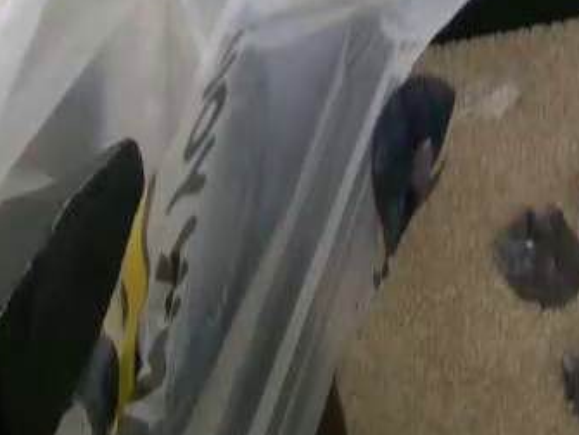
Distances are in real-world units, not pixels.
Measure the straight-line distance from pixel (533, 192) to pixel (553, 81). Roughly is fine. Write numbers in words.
three inches
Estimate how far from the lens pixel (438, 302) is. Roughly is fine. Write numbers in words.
seventeen inches
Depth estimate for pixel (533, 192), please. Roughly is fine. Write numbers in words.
seventeen inches
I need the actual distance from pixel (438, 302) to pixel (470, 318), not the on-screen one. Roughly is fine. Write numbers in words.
one inch
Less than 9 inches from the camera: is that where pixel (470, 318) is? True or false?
false
